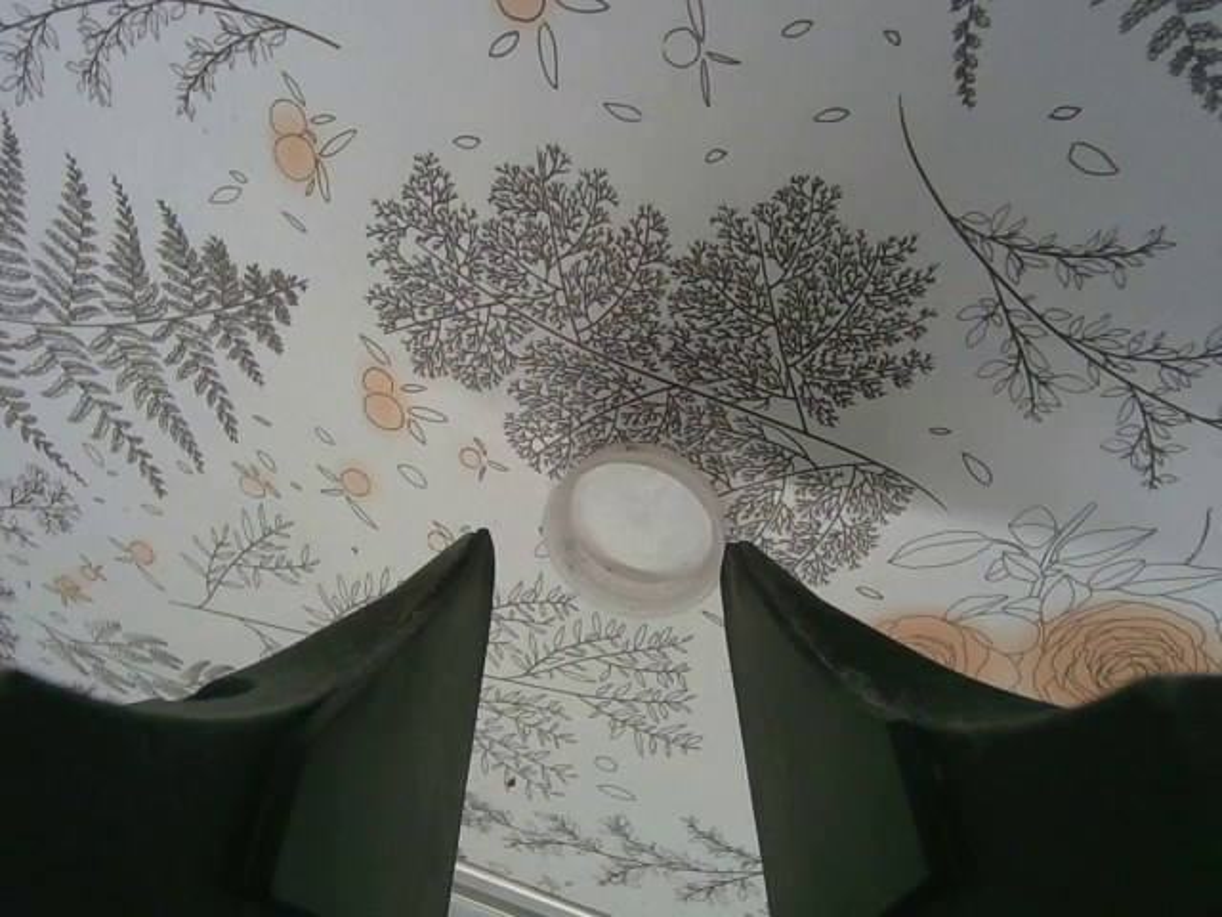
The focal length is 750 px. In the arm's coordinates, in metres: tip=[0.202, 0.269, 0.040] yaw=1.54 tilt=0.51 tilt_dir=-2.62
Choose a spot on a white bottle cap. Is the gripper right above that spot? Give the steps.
White bottle cap: pixel (632, 530)
Going straight down, the gripper lands at: (642, 490)
Gap right in the image ≈ -0.002 m
Gap up in the image ≈ -0.010 m
Image right, in the arm's axes = (cos(yaw), sin(yaw)) = (cos(1.54), sin(1.54)) = (0.031, 1.000)
Image up, in the arm's axes = (-sin(yaw), cos(yaw)) = (-1.000, 0.031)
Move = gap right * image right + gap up * image up = -0.002 * (0.031, 1.000) + (-0.010) * (-1.000, 0.031) = (0.010, -0.002) m
New position = tip + move = (0.202, 0.269) + (0.010, -0.002) = (0.212, 0.267) m
Length of the move = sqrt(0.010^2 + (-0.002)^2) = 0.010 m
Lined up (within 0.02 m)? 0.010 < 0.02, so yes
